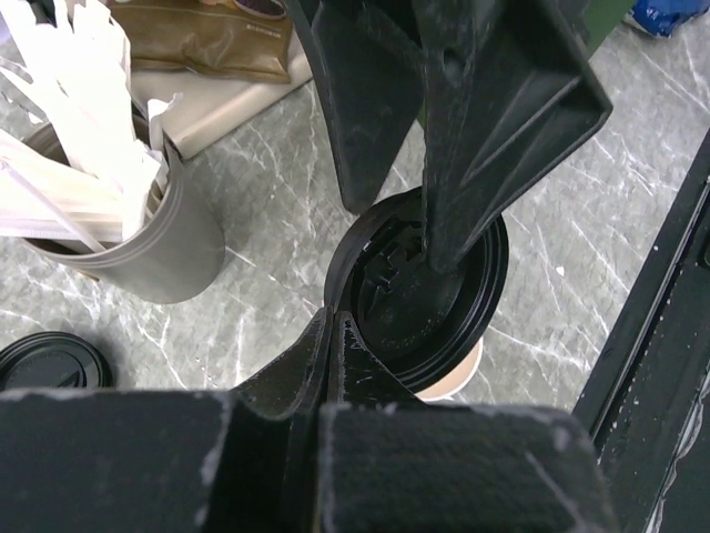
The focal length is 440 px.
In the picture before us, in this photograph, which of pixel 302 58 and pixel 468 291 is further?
pixel 302 58

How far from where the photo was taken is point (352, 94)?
7.08 inches

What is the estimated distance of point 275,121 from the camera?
0.47 metres

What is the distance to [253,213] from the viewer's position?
439 millimetres

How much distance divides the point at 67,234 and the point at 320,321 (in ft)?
0.72

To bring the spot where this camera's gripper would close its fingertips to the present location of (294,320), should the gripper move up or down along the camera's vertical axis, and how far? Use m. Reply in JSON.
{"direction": "down", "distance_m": 0.031}

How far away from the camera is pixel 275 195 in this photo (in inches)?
17.53

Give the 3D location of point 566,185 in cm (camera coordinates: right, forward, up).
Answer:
(23.3, 47.2, 9.1)

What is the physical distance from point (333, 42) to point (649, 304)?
439 mm

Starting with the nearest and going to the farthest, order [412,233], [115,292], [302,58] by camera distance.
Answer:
1. [412,233]
2. [115,292]
3. [302,58]

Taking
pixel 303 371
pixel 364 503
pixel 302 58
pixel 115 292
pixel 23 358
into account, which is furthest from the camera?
pixel 302 58

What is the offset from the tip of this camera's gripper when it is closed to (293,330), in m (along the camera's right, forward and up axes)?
(-0.051, 0.263, -0.040)

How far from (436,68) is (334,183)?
0.34 metres

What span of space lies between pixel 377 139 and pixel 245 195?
0.28 meters

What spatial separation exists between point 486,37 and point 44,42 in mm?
230

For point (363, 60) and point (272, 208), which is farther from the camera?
point (272, 208)

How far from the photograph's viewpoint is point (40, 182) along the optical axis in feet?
0.80

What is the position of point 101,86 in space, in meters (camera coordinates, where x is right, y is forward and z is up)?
(-0.132, 0.225, 0.096)

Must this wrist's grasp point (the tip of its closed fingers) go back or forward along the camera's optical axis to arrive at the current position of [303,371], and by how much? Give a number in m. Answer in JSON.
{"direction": "back", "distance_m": 0.058}

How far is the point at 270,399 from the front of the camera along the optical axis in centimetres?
7.5

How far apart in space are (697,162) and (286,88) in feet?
1.54

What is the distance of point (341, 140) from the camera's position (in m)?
0.19

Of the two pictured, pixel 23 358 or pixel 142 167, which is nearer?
pixel 142 167

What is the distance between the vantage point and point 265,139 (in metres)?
0.46

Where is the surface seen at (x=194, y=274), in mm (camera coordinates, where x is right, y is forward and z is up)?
(-139, 378, -5)

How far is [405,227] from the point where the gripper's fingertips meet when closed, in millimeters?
48

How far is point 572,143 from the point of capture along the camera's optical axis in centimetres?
14.4
